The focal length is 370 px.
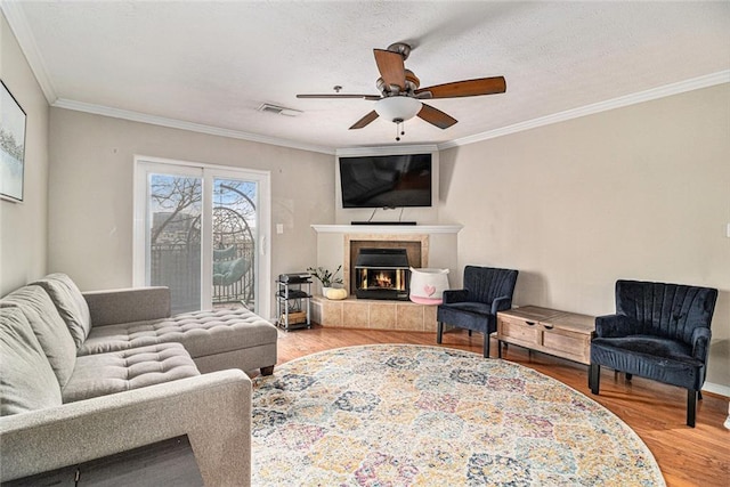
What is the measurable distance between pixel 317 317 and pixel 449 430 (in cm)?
296

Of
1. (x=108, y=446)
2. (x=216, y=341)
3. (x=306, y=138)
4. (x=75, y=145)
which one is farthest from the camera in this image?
(x=306, y=138)

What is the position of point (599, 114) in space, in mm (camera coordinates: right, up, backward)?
(2282, 1255, -3570)

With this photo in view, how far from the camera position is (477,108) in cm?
367

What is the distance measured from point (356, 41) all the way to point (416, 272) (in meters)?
2.90

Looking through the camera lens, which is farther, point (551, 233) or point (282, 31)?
point (551, 233)

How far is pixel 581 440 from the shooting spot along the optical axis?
7.29ft

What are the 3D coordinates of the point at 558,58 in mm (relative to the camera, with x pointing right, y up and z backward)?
(1371, 1310, -2600)

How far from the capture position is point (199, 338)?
2.74m

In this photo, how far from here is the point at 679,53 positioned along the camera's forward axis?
2.53 metres

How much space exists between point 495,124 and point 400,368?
9.53ft

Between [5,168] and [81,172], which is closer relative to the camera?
[5,168]

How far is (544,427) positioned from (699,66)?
287 cm

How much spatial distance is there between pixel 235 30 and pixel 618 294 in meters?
3.66

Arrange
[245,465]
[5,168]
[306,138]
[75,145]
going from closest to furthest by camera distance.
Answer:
1. [245,465]
2. [5,168]
3. [75,145]
4. [306,138]

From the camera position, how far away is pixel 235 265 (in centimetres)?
462

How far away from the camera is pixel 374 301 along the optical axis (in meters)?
4.80

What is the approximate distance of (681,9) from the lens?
2.04 metres

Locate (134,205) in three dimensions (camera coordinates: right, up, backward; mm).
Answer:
(-2448, 399, -3887)

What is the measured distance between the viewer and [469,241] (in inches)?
191

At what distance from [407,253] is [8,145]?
4141 millimetres

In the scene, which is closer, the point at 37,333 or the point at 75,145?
the point at 37,333

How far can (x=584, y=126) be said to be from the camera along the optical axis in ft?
12.1
